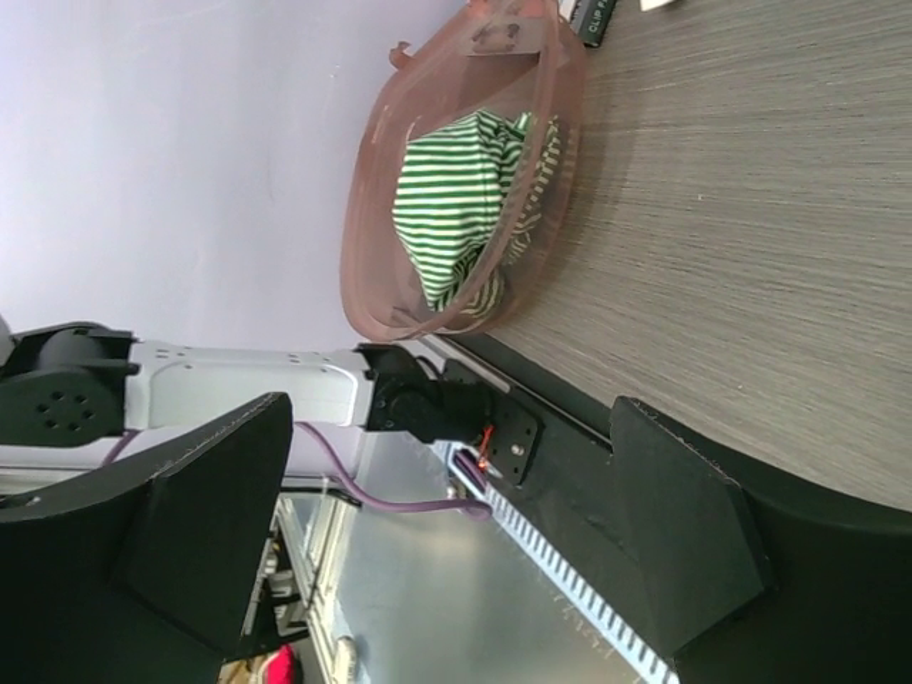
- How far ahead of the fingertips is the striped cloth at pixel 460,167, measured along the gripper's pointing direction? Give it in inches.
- 13.4in
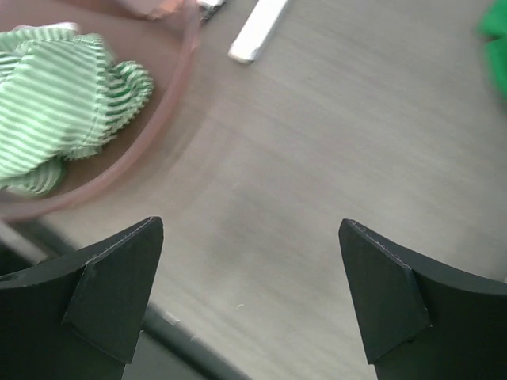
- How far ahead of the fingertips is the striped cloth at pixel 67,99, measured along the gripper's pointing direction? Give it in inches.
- 6.6in
